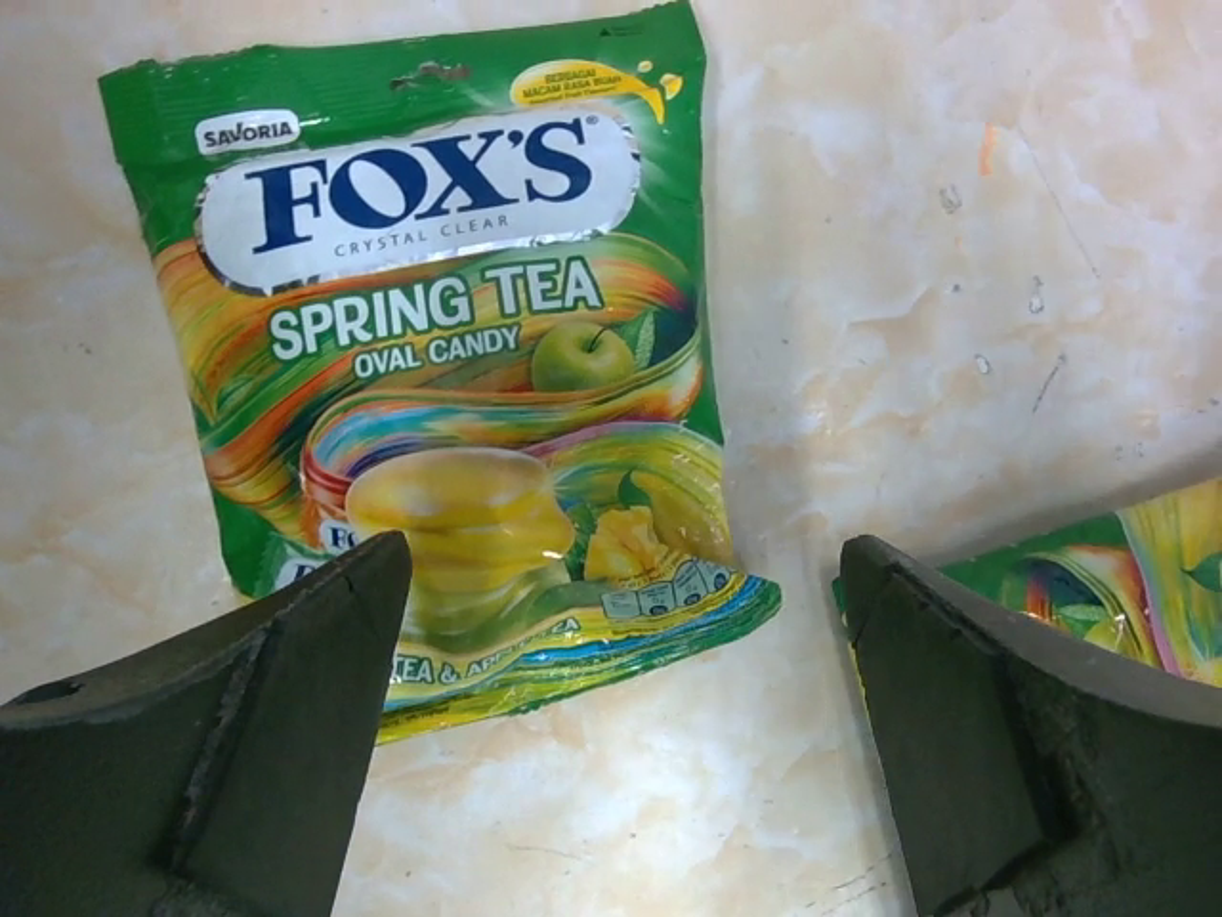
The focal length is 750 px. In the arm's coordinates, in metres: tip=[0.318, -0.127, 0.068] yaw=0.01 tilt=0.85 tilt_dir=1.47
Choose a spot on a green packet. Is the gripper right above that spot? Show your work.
Green packet: at (426, 247)
Where the gripper would land: (615, 541)
Gap right in the image ≈ -0.041 m
Gap up in the image ≈ 0.064 m
Image right, in the arm's axes = (cos(yaw), sin(yaw)) = (cos(0.01), sin(0.01)) = (1.000, 0.010)
Image up, in the arm's axes = (-sin(yaw), cos(yaw)) = (-0.010, 1.000)
Move = gap right * image right + gap up * image up = -0.041 * (1.000, 0.010) + 0.064 * (-0.010, 1.000) = (-0.042, 0.064) m
Target = tip + move = (0.318, -0.127) + (-0.042, 0.064) = (0.276, -0.063) m
Distance to move = sqrt((-0.042)^2 + 0.064^2) = 0.077 m
Lined up (within 0.02 m)? 0.077 >= 0.02, so no
